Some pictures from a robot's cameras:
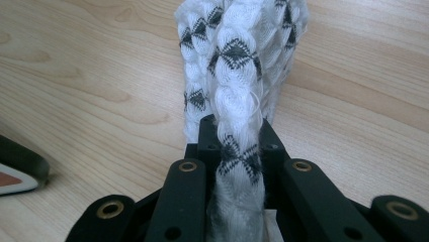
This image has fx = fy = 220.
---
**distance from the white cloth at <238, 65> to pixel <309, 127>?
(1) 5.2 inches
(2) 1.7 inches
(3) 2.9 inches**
(3)

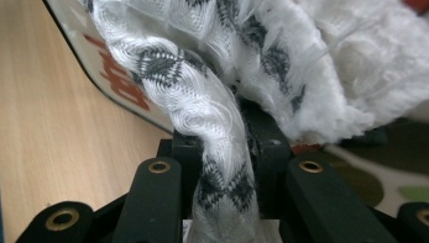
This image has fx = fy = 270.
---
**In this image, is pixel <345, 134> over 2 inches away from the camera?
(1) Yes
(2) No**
(1)

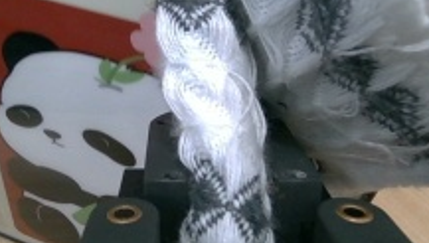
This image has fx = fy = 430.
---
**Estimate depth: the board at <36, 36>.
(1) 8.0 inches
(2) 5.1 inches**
(2)

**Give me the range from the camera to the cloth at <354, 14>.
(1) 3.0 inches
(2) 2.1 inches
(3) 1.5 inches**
(1)

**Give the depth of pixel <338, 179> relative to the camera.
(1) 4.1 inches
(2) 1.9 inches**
(1)

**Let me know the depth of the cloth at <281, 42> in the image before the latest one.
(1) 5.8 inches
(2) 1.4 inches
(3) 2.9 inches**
(3)

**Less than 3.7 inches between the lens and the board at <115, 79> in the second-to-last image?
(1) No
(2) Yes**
(1)

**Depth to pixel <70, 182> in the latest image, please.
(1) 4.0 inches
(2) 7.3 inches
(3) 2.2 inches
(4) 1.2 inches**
(2)

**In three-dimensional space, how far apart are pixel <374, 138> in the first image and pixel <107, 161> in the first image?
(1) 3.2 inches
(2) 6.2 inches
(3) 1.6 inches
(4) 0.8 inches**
(2)

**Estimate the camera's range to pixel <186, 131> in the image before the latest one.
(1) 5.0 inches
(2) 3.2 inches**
(2)

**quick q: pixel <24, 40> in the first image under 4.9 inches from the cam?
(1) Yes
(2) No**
(2)

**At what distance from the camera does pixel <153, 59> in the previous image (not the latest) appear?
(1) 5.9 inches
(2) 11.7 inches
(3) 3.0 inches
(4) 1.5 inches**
(3)

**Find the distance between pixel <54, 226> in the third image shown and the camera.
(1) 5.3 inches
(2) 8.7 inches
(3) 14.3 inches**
(2)

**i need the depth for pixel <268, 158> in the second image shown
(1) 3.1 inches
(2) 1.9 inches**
(1)

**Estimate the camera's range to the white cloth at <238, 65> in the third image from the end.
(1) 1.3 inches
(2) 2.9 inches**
(2)

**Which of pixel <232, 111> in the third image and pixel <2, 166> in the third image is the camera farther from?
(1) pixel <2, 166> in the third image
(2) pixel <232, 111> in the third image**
(1)

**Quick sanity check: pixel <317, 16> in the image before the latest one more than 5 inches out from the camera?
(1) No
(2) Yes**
(1)

